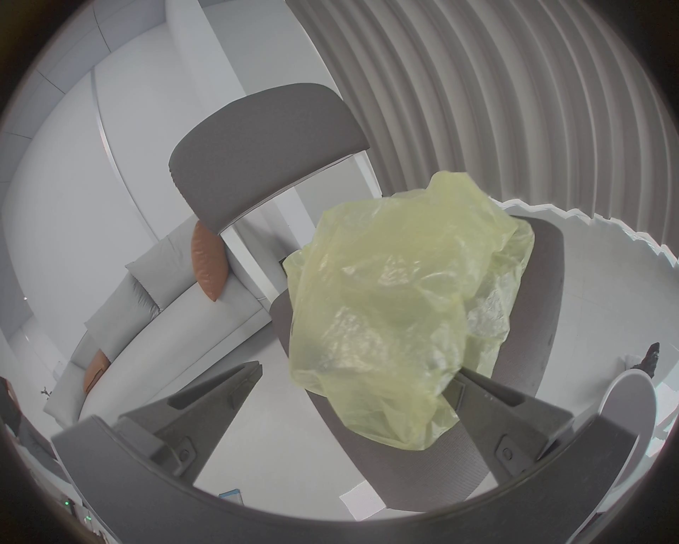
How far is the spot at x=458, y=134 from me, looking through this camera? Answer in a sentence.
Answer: The spot at x=458, y=134 has a depth from the camera of 36.6 in.
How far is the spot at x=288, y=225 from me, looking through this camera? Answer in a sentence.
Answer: The spot at x=288, y=225 has a depth from the camera of 31.8 in.
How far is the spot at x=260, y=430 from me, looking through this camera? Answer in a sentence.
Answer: The spot at x=260, y=430 has a depth from the camera of 20.8 in.
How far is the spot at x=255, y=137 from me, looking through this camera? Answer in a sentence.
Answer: The spot at x=255, y=137 has a depth from the camera of 10.3 in.
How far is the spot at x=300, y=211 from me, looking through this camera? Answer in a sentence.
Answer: The spot at x=300, y=211 has a depth from the camera of 32.4 in.
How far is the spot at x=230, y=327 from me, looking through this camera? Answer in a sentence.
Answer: The spot at x=230, y=327 has a depth from the camera of 28.8 in.
